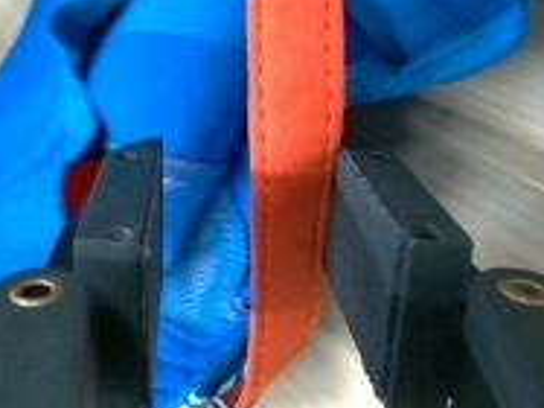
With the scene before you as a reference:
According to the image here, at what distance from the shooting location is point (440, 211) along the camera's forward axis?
81 mm

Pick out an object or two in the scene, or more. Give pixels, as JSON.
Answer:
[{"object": "orange band", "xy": [289, 164]}]

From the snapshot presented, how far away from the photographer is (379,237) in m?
0.08

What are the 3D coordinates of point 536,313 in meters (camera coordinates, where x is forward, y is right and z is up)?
(0.069, 0.027, -0.011)

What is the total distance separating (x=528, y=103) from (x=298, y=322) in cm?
6.2

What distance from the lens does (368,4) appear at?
117 millimetres

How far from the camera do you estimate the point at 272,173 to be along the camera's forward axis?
98 millimetres

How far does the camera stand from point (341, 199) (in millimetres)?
96

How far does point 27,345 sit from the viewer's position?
2.32 inches

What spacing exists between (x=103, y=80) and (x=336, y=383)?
0.09 metres

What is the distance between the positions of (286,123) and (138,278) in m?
0.04

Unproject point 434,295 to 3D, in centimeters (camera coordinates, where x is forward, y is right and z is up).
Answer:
(7.6, 1.8, -1.0)

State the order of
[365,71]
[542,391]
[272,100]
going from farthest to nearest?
[365,71]
[272,100]
[542,391]

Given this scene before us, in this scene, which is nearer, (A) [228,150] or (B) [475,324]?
(B) [475,324]

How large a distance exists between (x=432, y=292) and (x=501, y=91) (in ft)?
0.23

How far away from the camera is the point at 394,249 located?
0.253 feet

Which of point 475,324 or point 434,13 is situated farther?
point 434,13

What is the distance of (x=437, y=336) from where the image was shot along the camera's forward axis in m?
0.08
